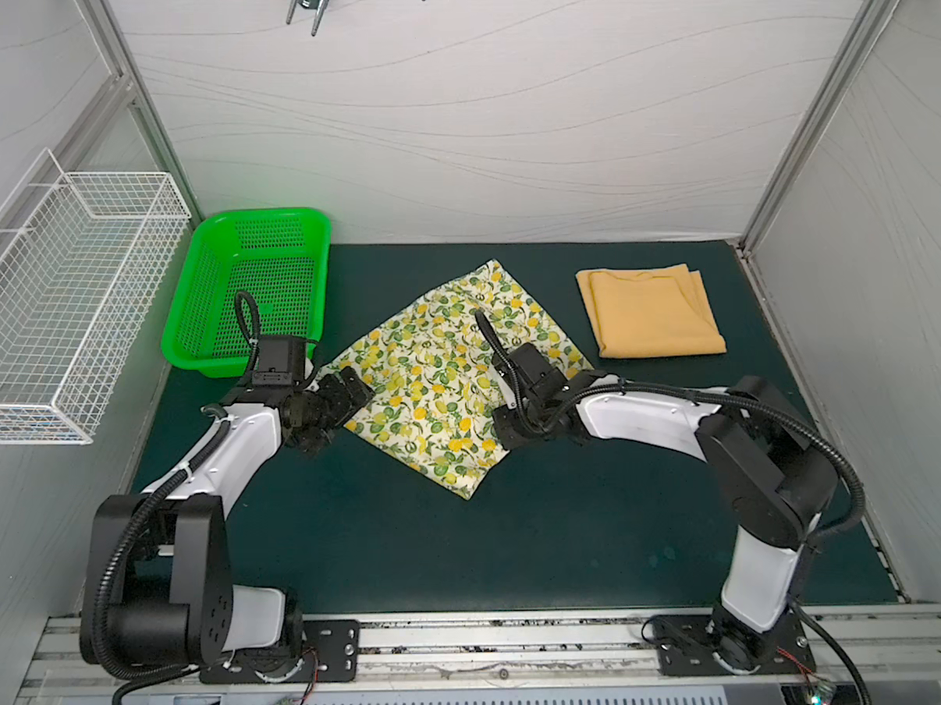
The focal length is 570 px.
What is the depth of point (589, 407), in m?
0.665
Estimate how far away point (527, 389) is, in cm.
75.5
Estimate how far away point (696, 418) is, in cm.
54.2
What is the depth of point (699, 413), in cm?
54.7
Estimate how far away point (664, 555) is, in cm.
83.8
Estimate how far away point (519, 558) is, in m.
0.840
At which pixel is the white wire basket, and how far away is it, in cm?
(22, 340), 69.0 cm
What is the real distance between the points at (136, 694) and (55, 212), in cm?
59.3
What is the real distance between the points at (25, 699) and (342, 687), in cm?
39.7
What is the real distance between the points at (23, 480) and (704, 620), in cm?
91.7
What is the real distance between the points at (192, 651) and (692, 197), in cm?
112.8
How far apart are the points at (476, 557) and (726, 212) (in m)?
0.873
